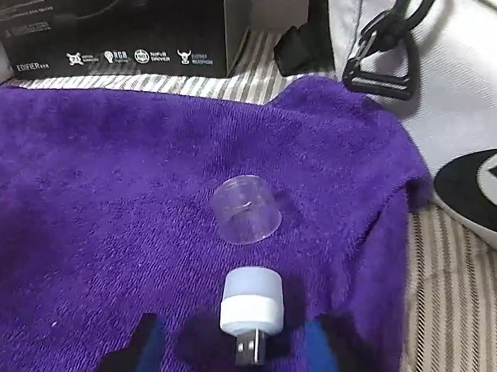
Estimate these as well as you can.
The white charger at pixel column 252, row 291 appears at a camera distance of 12 centimeters.
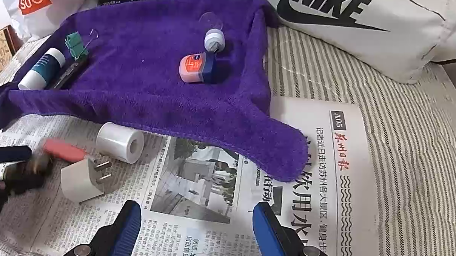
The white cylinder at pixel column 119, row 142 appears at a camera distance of 18 centimeters.
